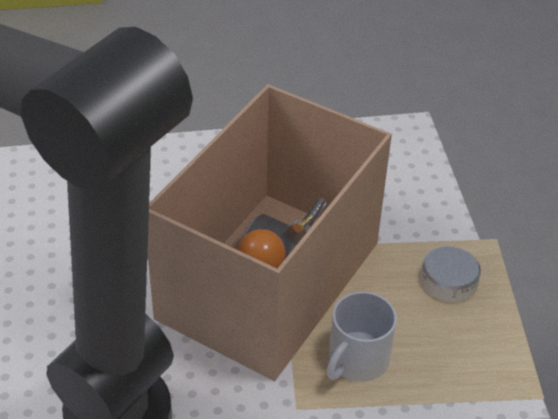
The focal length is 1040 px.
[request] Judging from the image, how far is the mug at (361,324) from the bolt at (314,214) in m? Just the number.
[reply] 0.17
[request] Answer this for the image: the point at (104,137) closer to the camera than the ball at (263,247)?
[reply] Yep.
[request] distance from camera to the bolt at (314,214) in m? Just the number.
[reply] 1.48
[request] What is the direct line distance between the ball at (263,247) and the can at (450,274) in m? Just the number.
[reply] 0.28
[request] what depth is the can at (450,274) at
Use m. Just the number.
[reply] 1.49
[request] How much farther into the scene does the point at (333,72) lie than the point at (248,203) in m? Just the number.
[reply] 1.38
